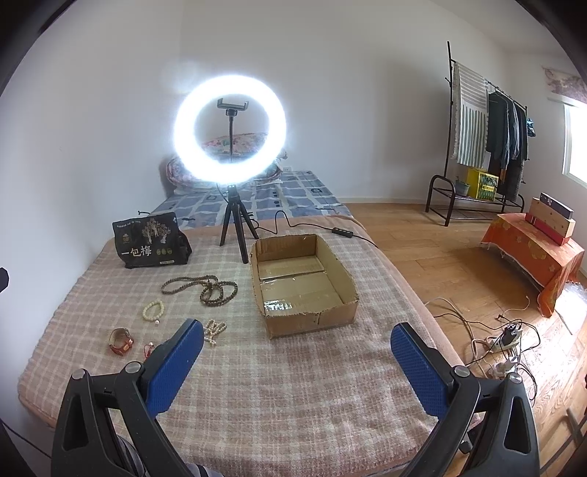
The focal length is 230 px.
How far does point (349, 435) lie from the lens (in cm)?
22.3

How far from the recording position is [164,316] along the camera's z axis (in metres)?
0.412

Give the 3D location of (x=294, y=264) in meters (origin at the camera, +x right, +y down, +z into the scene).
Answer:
(-0.003, 0.024, 0.564)

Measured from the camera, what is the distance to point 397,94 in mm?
1475

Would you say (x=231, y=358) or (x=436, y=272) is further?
(x=436, y=272)

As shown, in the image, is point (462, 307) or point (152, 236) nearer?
point (152, 236)

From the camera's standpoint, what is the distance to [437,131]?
1653 millimetres

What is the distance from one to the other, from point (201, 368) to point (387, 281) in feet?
1.414

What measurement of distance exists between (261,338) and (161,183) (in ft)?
4.198

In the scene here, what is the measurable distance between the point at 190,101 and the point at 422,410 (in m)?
0.717

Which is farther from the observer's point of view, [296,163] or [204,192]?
[296,163]

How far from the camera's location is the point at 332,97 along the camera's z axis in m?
1.494

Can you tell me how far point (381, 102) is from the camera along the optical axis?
1520 millimetres

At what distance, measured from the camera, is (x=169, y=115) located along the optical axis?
1.161 m

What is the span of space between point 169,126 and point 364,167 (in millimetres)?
1627

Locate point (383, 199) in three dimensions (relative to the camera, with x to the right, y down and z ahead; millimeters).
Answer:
(857, -542, 2019)

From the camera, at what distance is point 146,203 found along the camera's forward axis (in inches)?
40.18

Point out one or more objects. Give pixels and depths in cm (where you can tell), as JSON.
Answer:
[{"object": "necklace", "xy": [208, 287]}, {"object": "orange-draped table", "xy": [535, 253]}, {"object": "clothes rack", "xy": [484, 139]}, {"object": "box", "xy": [303, 284], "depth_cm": 49.7}]
